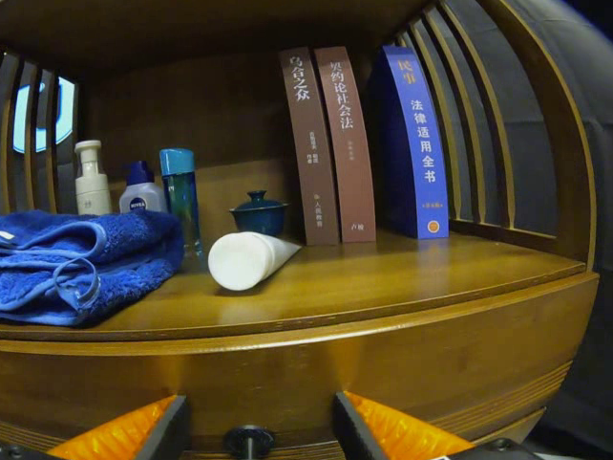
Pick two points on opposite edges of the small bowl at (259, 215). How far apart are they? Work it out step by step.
True size ≈ 6.2 cm
Opposite edges: (234, 208), (284, 216)
Size in the image = √((284 - 234)² + (216 - 208)²) = 51 px
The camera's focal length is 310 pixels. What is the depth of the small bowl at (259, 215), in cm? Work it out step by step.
Distance = focal length × true size / size in the image = 310 × 6.2 / 51 = 37.7 cm
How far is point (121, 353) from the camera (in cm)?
13.2
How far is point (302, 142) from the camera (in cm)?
30.3
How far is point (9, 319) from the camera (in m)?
0.156
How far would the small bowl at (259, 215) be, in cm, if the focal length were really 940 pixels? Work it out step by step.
Distance = focal length × true size / size in the image = 940 × 6.2 / 51 = 114.3 cm
